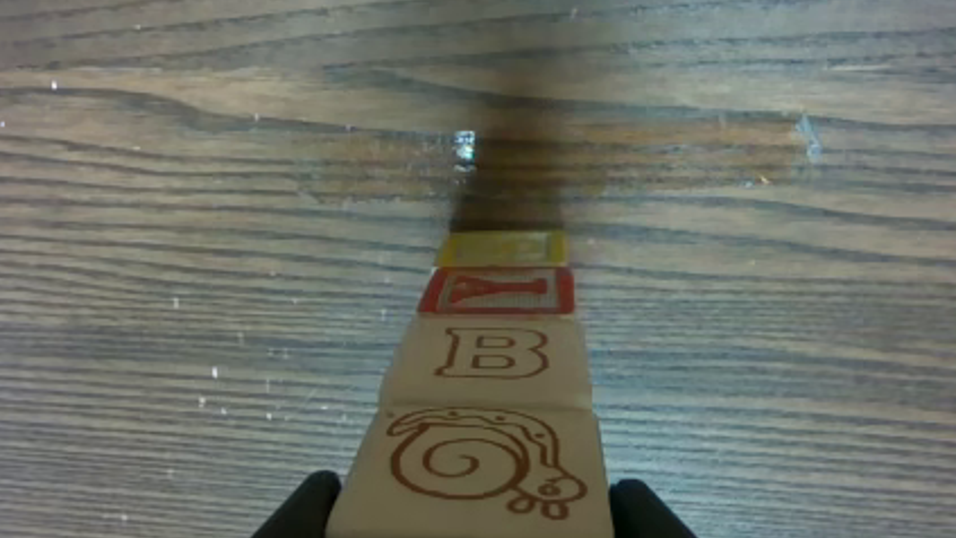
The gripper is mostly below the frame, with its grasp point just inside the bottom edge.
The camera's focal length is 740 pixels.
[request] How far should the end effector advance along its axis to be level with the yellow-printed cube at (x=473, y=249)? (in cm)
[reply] approx. 8.8 cm
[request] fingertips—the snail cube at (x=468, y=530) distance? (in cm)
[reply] approx. 2.1 cm
